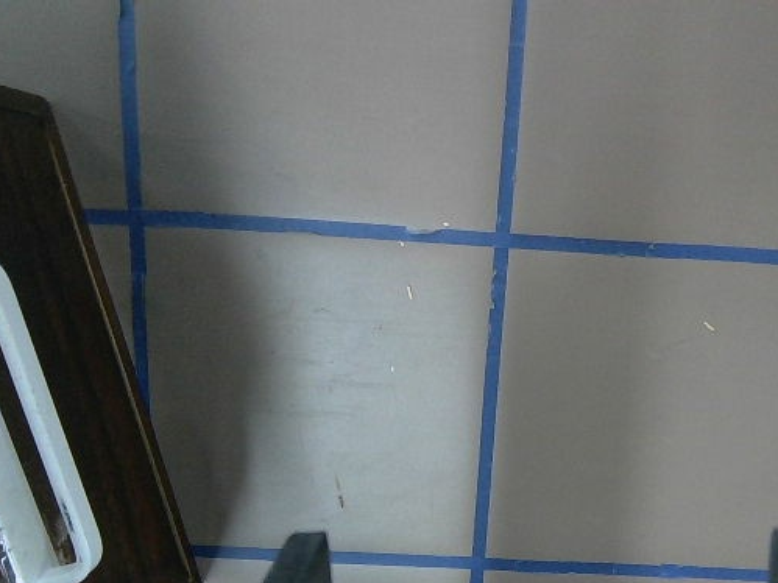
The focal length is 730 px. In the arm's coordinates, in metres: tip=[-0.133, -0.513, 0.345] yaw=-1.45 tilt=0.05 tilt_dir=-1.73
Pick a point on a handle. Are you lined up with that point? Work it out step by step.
Handle: pixel (44, 580)
Where the gripper would land: (499, 319)
Gap right in the picture ≈ -0.223 m
Gap up in the picture ≈ -0.098 m
Picture right, in the arm's axes = (cos(yaw), sin(yaw)) = (cos(-1.45), sin(-1.45)) = (0.121, -0.993)
Picture up, in the arm's axes = (-sin(yaw), cos(yaw)) = (0.993, 0.121)
Move = gap right × picture right + gap up × picture up = -0.223 × (0.121, -0.993) + (-0.098) × (0.993, 0.121) = (-0.124, 0.210) m
Goal = tip + move = (-0.133, -0.513) + (-0.124, 0.210) = (-0.257, -0.303) m
Length of the move = √((-0.124)² + 0.210²) = 0.244 m
Lined up (within 0.02 m)? 0.244 ≥ 0.02, so no
